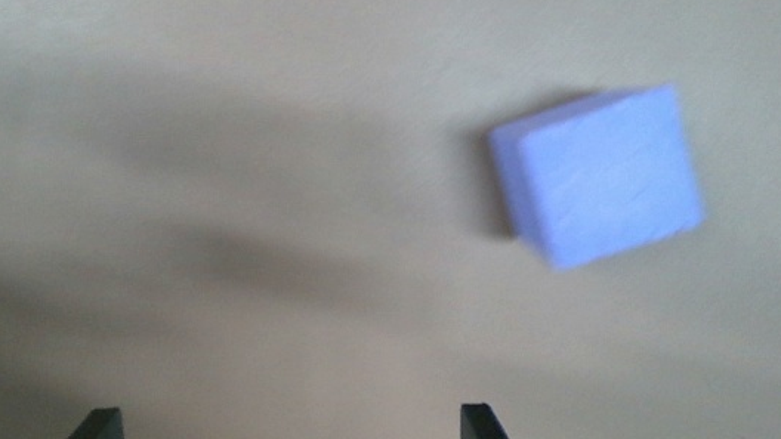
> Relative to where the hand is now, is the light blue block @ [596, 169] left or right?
right
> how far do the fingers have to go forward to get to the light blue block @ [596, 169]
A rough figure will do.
7 cm
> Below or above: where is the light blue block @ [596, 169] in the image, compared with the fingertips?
above
